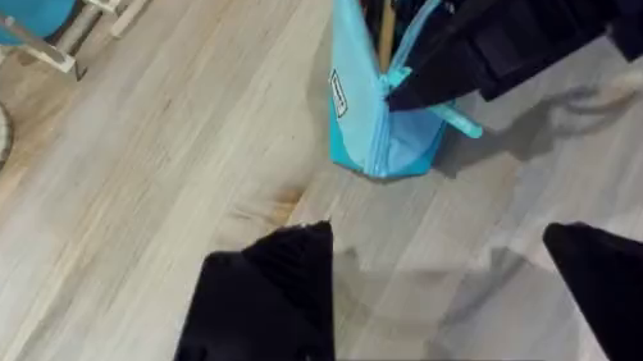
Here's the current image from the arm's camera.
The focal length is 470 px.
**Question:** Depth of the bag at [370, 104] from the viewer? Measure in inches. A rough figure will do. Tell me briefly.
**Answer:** About 12 in from the camera.

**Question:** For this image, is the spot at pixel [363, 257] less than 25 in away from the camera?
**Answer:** Yes.

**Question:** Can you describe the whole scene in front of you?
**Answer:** A light blue zippered pouch with a brighter blue base sits open on a pale wood-grain surface, with some long, thin items inside. Dark gripper parts reach in from the edges, one of them right beside the pouch. Part of something blue and some pale bars show in the top left corner.

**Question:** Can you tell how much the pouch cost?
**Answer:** No, I can't tell its price from this picture.

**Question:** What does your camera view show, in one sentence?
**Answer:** It shows an open light blue pouch on a light wood-grain surface, with black gripper parts around it.

